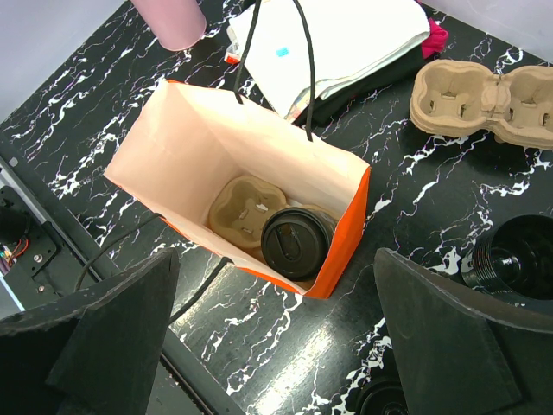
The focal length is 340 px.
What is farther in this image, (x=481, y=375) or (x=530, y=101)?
(x=530, y=101)

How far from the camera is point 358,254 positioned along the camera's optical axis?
1.644 feet

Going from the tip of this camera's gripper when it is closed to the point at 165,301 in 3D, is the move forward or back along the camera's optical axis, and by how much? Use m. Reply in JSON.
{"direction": "back", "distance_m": 0.018}

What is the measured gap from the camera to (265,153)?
1.267 ft

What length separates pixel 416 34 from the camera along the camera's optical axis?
0.504 metres

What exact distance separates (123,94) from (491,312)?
74.4 centimetres

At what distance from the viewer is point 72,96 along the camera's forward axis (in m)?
0.700

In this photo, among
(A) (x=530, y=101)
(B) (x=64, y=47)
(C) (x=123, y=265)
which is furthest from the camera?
(B) (x=64, y=47)

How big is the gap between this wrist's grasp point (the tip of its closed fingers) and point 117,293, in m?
0.071

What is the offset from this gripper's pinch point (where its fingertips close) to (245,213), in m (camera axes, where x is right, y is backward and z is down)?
(-0.052, -0.384, -0.015)

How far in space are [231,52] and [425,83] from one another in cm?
35.7

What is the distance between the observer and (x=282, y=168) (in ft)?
1.315

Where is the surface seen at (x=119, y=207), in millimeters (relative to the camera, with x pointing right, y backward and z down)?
(-287, -603, -6)

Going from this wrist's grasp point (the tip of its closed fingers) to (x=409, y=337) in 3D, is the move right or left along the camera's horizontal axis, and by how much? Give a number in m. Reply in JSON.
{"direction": "right", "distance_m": 0.044}

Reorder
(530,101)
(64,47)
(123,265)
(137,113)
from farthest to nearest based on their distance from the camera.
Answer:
1. (64,47)
2. (137,113)
3. (123,265)
4. (530,101)

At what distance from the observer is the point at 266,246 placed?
40.4cm

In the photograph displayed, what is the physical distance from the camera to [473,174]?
500 mm

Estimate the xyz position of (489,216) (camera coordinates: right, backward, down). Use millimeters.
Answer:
(300, -480, 8)

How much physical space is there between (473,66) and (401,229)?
25.2 cm

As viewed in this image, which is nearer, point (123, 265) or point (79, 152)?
point (123, 265)

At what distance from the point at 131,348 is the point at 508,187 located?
54.3 centimetres

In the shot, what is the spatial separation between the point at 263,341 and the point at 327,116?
370 millimetres

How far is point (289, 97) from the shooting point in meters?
0.562

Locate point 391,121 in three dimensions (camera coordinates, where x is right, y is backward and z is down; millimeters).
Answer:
(182, -548, -146)

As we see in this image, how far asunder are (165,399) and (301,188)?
37.0cm

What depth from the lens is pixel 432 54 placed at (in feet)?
1.857

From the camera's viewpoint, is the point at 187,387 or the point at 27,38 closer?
the point at 187,387
